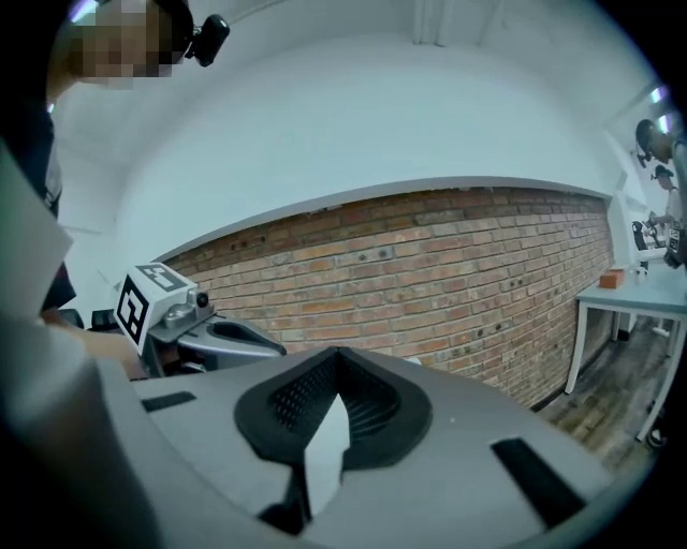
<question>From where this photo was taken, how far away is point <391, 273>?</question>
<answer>64.9 centimetres</answer>
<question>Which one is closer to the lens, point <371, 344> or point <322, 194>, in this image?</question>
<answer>point <322, 194></answer>
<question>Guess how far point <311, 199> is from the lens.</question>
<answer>56.8 centimetres</answer>
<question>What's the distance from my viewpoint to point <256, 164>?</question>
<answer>59.6 centimetres</answer>
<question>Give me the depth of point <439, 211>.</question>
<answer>62.9 centimetres</answer>
